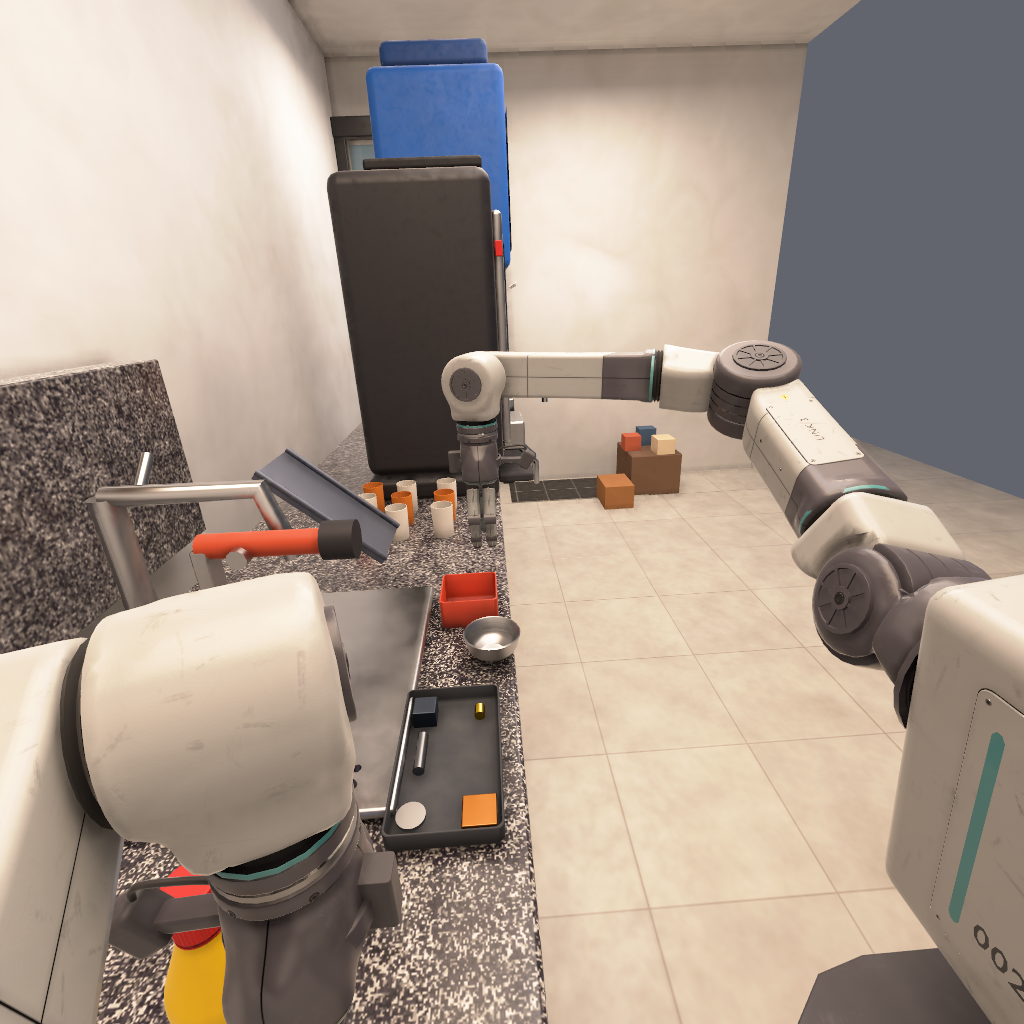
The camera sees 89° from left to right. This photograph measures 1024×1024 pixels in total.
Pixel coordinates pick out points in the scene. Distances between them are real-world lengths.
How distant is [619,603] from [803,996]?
5.437 ft

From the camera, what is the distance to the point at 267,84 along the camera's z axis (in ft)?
8.10

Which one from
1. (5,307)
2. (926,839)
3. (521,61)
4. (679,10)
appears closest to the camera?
(926,839)

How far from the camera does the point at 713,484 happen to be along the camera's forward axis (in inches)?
170.68

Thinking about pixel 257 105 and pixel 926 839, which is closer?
pixel 926 839

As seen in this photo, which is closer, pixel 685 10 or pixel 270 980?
pixel 270 980

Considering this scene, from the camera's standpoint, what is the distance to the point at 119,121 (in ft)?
4.64

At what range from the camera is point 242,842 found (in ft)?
0.58

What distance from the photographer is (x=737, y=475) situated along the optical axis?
4523 mm

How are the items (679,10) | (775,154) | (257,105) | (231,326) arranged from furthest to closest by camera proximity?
(775,154) > (679,10) > (257,105) > (231,326)

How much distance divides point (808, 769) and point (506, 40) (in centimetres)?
434.8

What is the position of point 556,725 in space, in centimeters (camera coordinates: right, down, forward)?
(16.7, 80.1, 194.4)

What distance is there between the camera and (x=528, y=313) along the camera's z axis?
412.1 cm

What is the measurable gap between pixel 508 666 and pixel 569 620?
174.1 cm

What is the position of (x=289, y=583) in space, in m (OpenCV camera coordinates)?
(-0.080, 0.026, 0.188)

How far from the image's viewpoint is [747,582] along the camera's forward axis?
9.337ft

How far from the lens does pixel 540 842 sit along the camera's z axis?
1526 mm

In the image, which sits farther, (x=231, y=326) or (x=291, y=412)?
(x=291, y=412)

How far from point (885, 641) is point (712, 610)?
237.8 centimetres

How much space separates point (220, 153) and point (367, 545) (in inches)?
76.56

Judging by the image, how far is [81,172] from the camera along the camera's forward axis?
1.27m

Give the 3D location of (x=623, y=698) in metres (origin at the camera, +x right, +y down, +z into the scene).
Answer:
(0.443, 0.741, 2.061)

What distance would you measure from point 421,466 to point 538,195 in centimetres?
312.0
